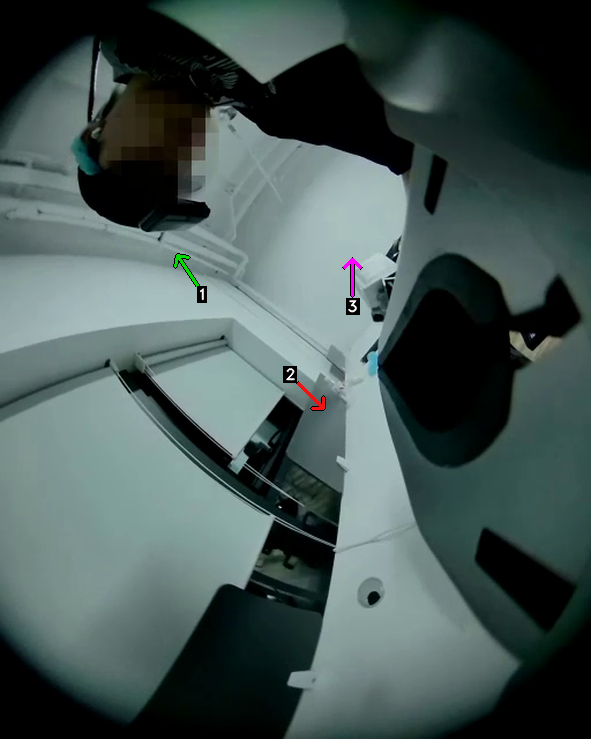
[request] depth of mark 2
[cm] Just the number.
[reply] 83.5
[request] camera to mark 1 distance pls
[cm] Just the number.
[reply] 138.4
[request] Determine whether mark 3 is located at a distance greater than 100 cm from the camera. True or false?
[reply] True
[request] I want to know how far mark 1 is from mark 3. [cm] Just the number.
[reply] 206.9
